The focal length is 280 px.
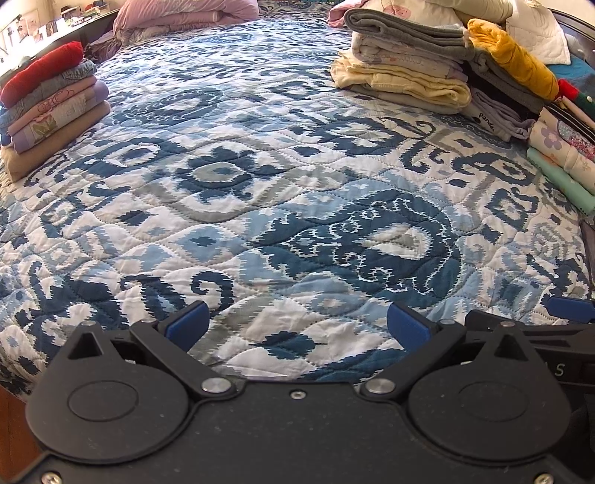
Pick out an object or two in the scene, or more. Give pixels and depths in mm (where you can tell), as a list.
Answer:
- pink folded duvet [182, 18]: 852 mm
- mustard garment [513, 60]
- blue-and-white patterned quilt [260, 178]: 303 mm

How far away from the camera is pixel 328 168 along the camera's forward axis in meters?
0.327

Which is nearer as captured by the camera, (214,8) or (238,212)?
(238,212)

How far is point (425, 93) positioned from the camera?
43.7 centimetres

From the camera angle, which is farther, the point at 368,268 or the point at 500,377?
the point at 368,268

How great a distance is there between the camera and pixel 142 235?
246mm

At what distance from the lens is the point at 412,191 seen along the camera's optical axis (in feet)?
1.035

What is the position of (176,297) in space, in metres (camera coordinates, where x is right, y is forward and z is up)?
(-0.103, 0.213, -0.049)

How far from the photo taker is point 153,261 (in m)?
0.230

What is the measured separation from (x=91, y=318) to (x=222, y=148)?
24.7 cm

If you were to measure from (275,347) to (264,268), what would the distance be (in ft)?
0.230

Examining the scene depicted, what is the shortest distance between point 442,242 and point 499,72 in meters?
0.417

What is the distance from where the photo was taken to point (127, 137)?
349 mm

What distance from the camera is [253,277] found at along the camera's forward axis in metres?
0.236

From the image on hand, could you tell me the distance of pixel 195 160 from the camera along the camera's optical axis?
0.314 meters

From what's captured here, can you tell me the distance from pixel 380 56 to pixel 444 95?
0.147 meters

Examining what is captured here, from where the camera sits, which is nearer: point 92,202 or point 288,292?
point 288,292

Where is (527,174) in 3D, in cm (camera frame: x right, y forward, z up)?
(43.2, 37.8, 12.2)
